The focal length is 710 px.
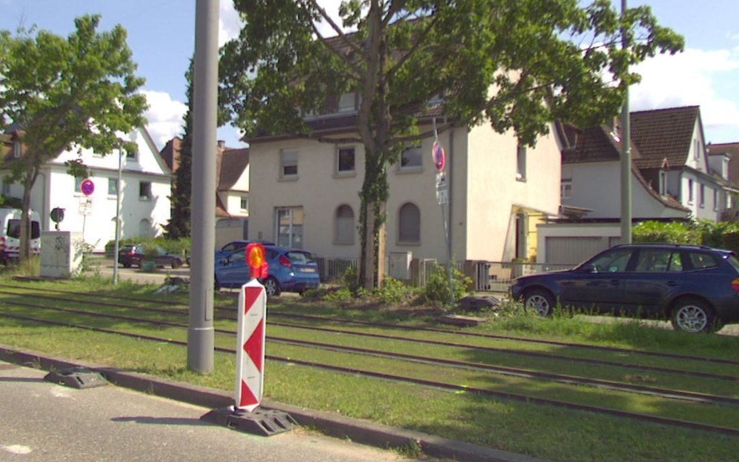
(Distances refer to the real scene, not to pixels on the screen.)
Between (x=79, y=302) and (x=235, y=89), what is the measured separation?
22.8 feet

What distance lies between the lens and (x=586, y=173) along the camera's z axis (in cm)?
4264

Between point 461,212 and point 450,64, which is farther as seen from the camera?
point 461,212

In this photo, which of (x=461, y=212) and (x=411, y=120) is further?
(x=461, y=212)

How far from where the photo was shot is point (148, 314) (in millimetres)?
14430

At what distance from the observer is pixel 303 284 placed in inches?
765

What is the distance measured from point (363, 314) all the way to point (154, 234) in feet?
136

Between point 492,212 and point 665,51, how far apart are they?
16.4 m

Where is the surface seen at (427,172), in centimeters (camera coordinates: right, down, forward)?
(230, -234, 2971)

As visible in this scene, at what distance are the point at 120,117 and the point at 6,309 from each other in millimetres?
16165

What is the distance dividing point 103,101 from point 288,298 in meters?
15.9

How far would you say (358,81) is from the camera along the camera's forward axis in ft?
60.6

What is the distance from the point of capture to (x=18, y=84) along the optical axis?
2448 centimetres

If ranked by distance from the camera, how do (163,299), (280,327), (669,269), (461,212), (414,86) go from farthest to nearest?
1. (461,212)
2. (163,299)
3. (414,86)
4. (669,269)
5. (280,327)

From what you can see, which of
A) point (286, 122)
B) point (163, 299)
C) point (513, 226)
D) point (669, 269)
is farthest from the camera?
point (513, 226)

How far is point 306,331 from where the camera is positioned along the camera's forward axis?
12325 mm

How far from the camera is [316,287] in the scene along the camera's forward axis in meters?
19.9

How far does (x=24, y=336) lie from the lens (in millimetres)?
10322

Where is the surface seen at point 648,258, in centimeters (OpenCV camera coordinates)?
(529, 51, 1438)

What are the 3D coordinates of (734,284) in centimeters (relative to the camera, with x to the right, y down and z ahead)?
(634, 91, 1337)

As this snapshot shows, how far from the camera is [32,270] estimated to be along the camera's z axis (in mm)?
25002

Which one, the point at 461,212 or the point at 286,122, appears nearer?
the point at 286,122

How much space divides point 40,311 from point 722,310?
13.2m
